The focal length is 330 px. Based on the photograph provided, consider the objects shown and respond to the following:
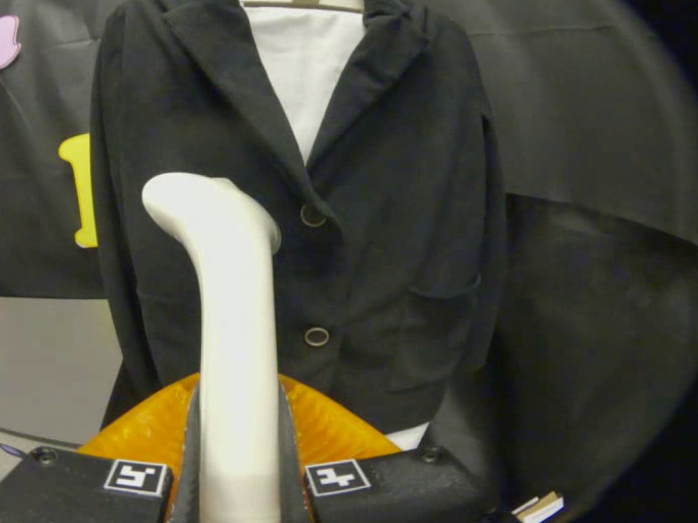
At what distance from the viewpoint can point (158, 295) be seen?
0.857 feet

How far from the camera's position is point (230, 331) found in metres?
0.11

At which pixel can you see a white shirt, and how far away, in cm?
[303,69], 24.2 cm

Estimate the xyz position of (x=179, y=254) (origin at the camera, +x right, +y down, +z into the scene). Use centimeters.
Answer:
(-14.3, -0.6, 25.6)

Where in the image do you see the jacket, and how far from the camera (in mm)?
[392,211], 288 mm

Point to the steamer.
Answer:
[232, 335]

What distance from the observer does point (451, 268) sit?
1.036 feet

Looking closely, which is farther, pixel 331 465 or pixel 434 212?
pixel 434 212

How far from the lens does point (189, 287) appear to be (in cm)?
26.6

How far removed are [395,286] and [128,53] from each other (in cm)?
35.6

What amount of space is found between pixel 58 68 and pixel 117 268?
2.083ft

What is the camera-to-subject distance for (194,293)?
0.881 feet

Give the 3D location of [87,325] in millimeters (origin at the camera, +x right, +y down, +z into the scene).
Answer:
(-344, 110, 337)

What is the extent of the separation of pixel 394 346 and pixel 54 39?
3.113 ft

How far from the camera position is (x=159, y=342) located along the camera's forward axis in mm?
274

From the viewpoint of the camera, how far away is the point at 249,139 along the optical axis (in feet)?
0.77

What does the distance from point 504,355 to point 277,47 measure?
0.75m

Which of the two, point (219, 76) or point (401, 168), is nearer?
point (219, 76)

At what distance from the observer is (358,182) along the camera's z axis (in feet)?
0.90
